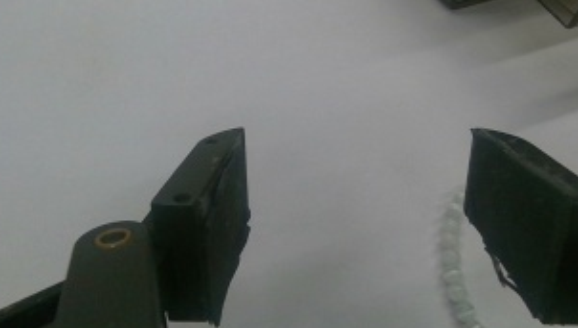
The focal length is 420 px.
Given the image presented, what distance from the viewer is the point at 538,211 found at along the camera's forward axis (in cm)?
7.5

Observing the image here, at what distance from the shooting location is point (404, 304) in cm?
12.9

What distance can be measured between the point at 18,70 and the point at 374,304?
0.625 feet

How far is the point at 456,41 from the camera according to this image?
196mm

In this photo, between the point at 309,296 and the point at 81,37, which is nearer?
the point at 309,296

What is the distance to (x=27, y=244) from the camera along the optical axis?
0.149 meters

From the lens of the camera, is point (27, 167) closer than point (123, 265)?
No

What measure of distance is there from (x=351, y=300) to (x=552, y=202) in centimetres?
7.5

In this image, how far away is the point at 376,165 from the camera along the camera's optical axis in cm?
15.8

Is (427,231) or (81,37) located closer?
(427,231)

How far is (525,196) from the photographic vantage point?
0.257ft

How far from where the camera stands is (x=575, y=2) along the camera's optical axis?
0.466 feet

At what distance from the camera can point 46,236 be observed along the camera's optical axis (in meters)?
0.150

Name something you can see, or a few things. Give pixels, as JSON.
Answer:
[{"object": "bracelet", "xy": [473, 317]}]

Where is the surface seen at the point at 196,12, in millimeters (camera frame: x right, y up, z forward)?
(-48, 79, 219)

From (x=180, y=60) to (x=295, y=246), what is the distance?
109 mm

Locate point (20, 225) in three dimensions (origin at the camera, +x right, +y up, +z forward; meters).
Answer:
(-0.095, -0.022, 0.154)

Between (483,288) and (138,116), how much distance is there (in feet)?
0.484
